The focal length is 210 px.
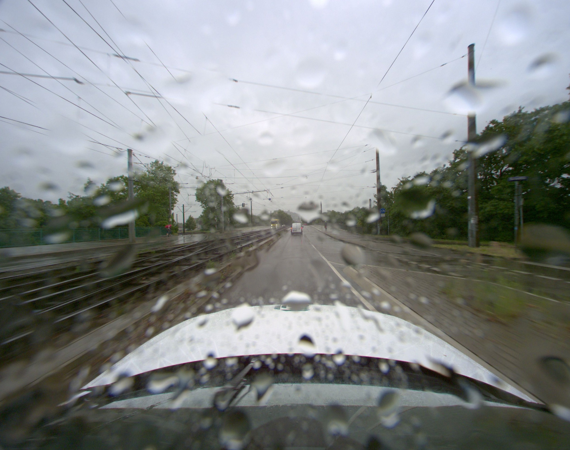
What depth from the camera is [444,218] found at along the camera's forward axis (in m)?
19.0

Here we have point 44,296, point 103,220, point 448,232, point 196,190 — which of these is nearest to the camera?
point 44,296

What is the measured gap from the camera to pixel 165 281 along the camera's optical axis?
5.73 metres

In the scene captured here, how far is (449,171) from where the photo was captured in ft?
70.2

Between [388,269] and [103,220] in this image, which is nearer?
[388,269]

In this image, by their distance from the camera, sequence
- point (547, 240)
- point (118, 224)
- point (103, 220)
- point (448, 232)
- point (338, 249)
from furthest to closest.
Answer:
point (118, 224) → point (103, 220) → point (448, 232) → point (547, 240) → point (338, 249)

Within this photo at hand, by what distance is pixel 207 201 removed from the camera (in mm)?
55937

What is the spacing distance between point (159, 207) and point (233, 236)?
18883mm

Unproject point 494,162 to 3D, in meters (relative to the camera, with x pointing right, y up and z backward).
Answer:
(18.04, 5.34, -18.73)

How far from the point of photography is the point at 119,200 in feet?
79.0

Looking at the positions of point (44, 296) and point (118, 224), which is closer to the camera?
point (44, 296)

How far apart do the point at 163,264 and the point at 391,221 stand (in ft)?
78.9

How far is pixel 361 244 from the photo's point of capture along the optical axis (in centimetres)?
1473

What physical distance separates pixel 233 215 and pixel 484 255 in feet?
184

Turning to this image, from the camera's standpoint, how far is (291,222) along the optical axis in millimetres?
31208

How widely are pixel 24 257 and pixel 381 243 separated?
20577 mm

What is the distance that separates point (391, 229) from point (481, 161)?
32.6ft

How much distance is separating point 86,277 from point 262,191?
103ft

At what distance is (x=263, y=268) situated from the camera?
758 centimetres

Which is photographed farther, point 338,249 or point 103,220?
point 103,220

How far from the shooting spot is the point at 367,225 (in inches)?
1064

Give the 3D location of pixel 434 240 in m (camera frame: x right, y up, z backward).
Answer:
(11.86, -1.37, -17.38)

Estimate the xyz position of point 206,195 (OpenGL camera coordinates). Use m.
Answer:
(-21.23, 7.32, -54.86)
